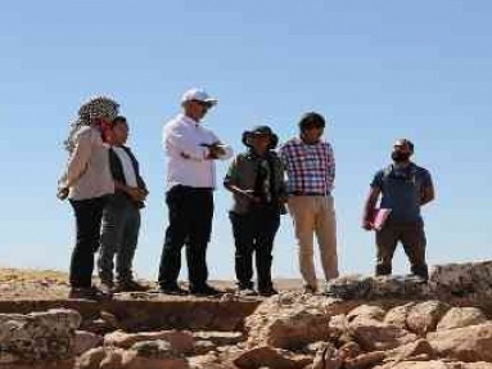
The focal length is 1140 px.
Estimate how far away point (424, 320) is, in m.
7.88
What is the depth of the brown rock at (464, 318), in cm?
760.9
